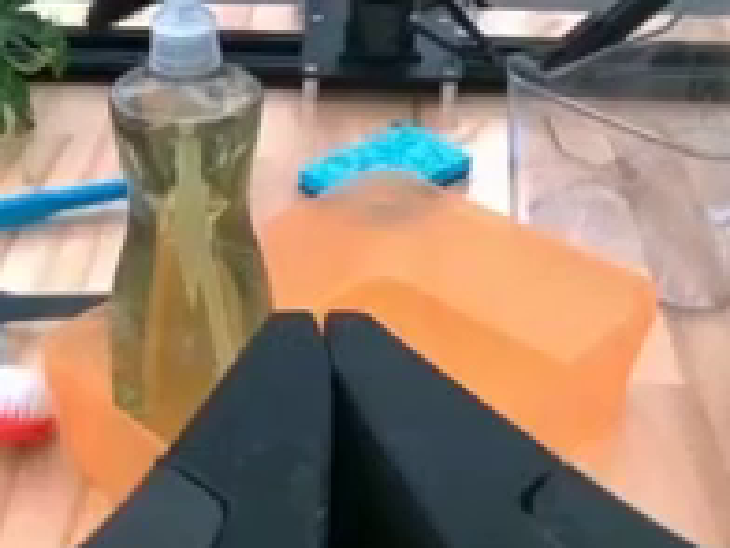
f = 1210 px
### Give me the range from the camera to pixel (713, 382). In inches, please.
Looks like 26.2 inches.

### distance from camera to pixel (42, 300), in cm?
67.6 centimeters or so.

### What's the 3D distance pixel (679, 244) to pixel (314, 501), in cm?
~65.5 centimeters

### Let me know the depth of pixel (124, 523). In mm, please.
68 millimeters.

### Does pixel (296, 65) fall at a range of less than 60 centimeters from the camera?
no

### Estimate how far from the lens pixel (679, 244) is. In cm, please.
The depth is 70.2 centimeters.

